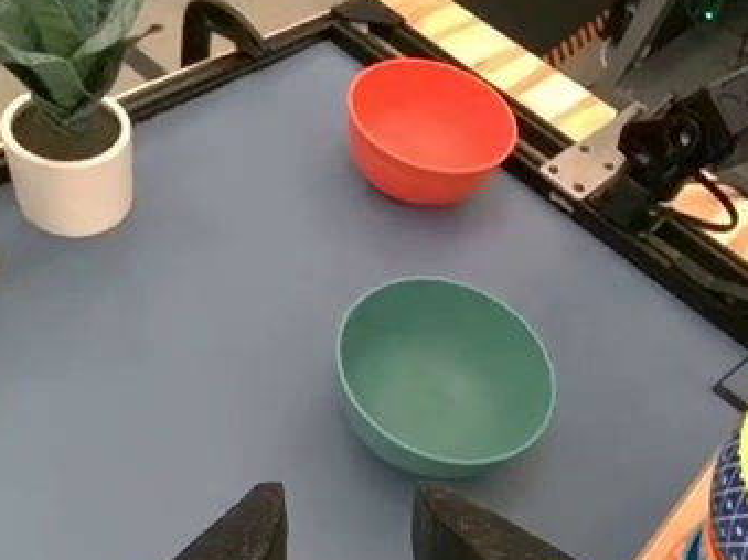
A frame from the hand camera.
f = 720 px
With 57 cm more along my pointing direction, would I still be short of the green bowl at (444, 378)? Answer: no
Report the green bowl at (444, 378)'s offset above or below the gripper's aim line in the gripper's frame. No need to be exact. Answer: 12 cm down
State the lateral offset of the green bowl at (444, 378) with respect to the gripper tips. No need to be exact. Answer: 11 cm right
